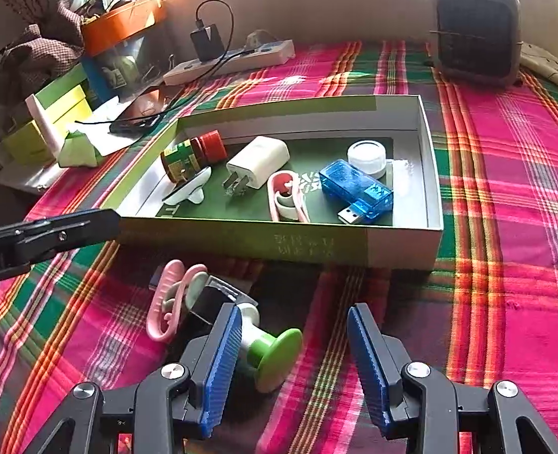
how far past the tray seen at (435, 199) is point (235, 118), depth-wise 13.2 centimetres
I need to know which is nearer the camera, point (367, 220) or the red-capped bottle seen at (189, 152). Point (367, 220)
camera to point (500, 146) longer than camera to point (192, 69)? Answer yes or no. No
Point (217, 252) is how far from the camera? 19.7 centimetres
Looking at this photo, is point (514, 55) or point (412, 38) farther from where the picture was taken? Point (412, 38)
